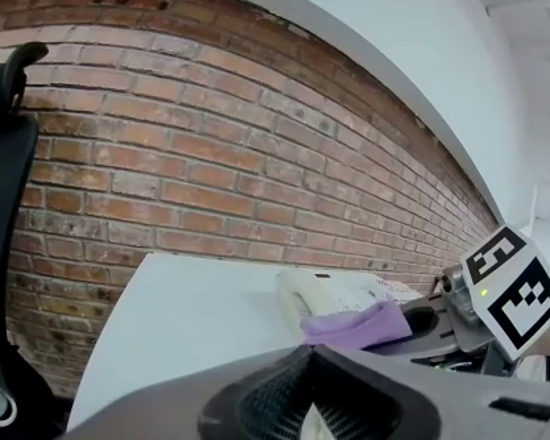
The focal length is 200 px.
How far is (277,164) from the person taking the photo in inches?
21.75

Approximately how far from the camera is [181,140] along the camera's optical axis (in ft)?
1.517

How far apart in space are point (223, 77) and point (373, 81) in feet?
1.658

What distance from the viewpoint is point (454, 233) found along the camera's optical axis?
3.361 ft

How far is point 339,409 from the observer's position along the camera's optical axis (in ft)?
0.205

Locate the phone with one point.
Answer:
(327, 294)

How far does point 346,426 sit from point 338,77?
75.7 centimetres

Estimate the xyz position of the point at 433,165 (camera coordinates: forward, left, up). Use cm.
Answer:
(79.4, -75.9, 29.8)

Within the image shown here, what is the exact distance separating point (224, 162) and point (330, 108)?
0.356 meters

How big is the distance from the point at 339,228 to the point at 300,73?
0.504 meters

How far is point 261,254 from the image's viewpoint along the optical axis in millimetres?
587

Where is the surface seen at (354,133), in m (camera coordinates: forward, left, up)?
(0.612, -0.252, 0.294)

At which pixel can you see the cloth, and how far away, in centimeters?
(359,323), 16.3 centimeters

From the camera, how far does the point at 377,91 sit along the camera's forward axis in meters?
0.608

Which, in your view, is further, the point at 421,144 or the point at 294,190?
the point at 421,144

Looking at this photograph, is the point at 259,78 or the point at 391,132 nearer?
the point at 259,78

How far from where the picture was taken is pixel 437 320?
0.132 meters

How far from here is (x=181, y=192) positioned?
1.592 ft

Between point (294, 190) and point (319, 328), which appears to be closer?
point (319, 328)
